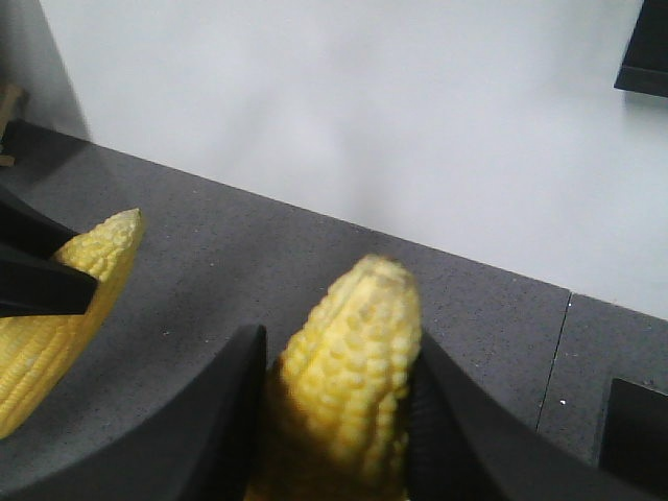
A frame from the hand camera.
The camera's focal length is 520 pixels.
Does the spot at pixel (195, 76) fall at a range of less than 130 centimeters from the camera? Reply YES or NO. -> YES
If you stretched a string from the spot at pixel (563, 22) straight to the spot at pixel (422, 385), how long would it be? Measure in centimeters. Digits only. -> 45.5
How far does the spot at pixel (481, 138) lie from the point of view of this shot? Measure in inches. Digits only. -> 22.3
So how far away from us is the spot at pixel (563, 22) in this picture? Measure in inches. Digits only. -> 17.9
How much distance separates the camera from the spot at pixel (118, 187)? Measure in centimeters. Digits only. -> 85.2
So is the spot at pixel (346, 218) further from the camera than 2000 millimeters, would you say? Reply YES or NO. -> NO
